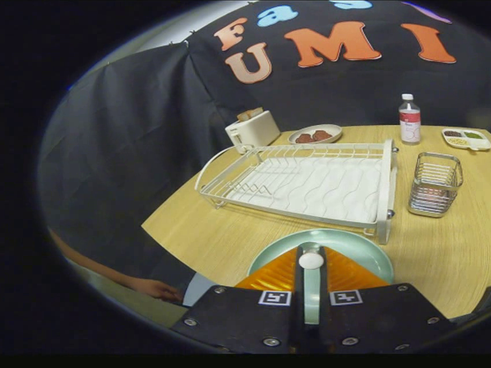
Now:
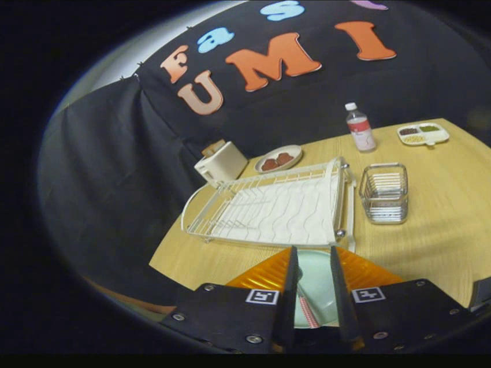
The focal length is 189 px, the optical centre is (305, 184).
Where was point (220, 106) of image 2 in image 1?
[266, 77]
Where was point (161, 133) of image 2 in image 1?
[197, 93]
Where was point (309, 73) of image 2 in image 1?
[367, 60]
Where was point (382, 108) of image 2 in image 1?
[430, 107]
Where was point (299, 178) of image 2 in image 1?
[340, 154]
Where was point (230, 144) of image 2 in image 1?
[267, 113]
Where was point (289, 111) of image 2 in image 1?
[337, 92]
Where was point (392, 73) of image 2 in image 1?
[448, 77]
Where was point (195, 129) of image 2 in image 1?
[232, 96]
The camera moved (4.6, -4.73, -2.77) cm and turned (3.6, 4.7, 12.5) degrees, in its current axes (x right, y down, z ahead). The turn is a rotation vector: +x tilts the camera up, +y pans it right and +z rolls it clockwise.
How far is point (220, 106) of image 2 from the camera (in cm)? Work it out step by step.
Same point in image 1: (266, 77)
Lens distortion: too large to triangulate
Depth by eye ≈ 75.8 cm
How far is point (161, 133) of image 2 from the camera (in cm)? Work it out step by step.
Same point in image 1: (197, 93)
Lens distortion: too large to triangulate
Depth by eye ≈ 82.9 cm
